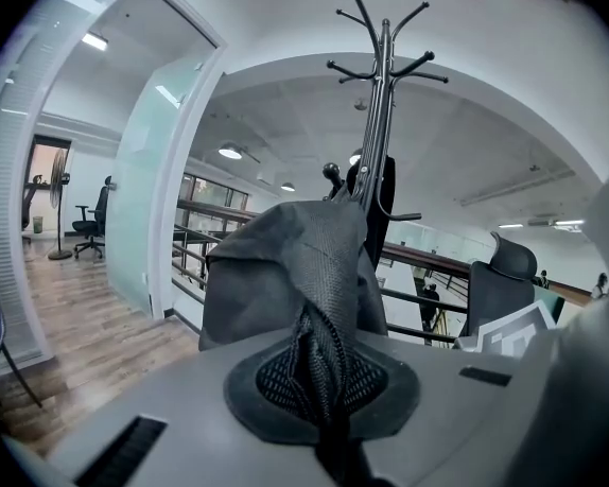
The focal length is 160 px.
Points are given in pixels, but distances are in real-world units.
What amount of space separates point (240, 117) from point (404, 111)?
326.6cm

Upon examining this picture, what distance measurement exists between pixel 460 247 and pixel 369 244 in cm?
629.1

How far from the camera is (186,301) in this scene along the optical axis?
3.975 feet

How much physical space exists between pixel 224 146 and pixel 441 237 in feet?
21.711

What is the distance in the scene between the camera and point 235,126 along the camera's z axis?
3.119 meters

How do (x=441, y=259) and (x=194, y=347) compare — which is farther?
(x=194, y=347)

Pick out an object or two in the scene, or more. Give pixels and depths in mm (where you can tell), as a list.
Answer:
- rack (379, 106): 265 mm
- bag (284, 265)

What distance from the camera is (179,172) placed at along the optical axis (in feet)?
3.146

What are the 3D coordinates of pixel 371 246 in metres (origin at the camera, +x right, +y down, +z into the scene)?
(0.134, 0.006, 0.303)

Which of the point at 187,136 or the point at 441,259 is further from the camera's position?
the point at 187,136

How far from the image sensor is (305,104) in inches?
93.64

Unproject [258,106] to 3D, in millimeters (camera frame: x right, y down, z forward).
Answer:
(-944, -2706, 2582)

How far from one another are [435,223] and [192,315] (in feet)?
20.102

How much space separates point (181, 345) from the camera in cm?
88.4

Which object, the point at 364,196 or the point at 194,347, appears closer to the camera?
the point at 364,196

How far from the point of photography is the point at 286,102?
7.920 ft

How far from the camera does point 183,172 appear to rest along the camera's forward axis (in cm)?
98.1

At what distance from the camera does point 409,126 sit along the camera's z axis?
2.362 metres
